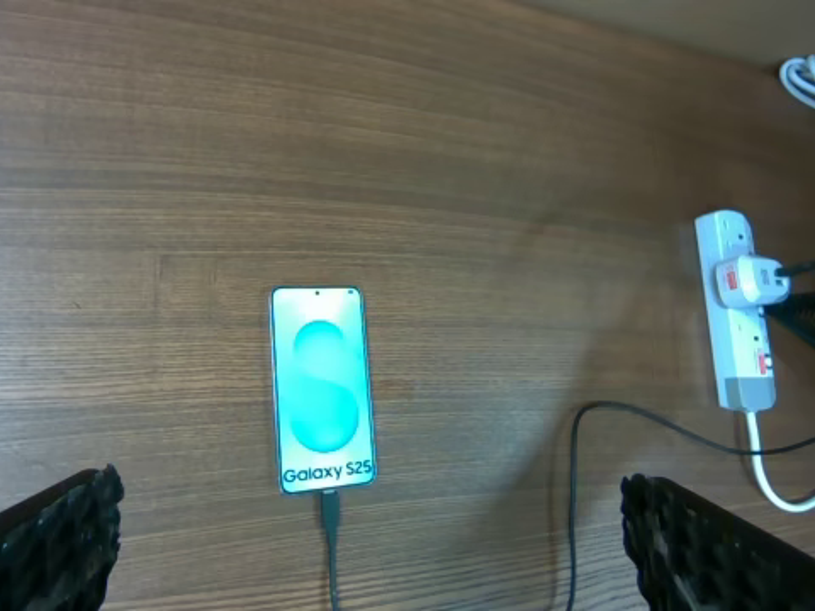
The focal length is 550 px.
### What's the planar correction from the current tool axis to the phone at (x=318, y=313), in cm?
left: 4.6 cm and down: 11.0 cm

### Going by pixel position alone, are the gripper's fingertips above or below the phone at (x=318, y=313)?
below

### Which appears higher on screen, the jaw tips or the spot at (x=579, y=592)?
the jaw tips

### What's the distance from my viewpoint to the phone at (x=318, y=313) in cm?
40.5 cm

